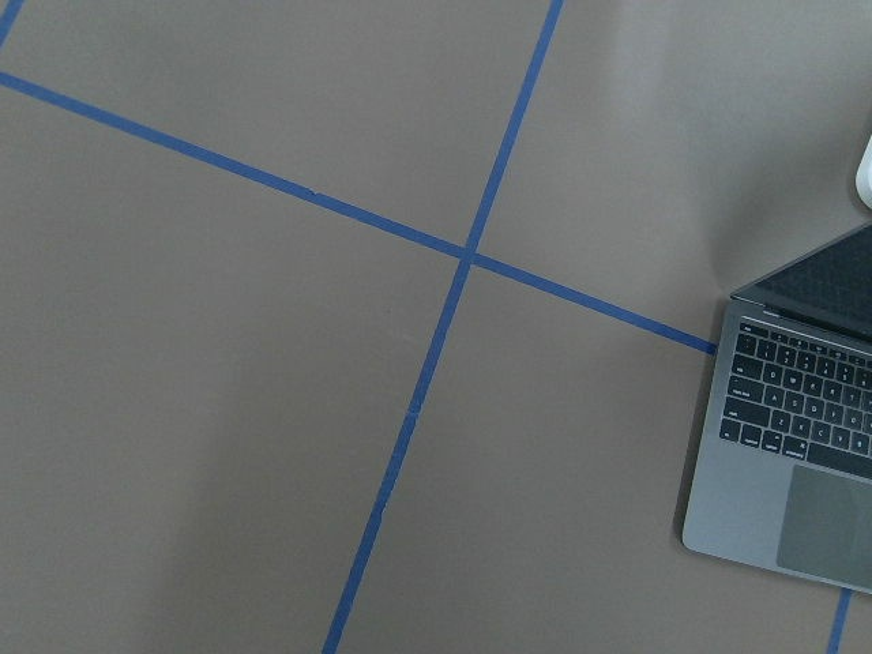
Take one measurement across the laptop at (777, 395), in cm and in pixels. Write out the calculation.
True size ≈ 24.6 cm
Edge pixels: (777, 271), (777, 570)
Apparent size = 570 − 271 = 299 px
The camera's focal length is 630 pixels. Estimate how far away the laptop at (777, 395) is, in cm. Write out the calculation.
Depth = focal length × true size ÷ apparent size = 630 × 24.6 ÷ 299 = 51.8 cm
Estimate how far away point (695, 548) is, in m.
0.513
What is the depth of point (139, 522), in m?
0.463
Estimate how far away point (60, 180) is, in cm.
48.2
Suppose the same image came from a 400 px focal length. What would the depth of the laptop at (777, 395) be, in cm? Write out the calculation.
Depth = focal length × true size ÷ apparent size = 400 × 24.6 ÷ 299 = 32.9 cm
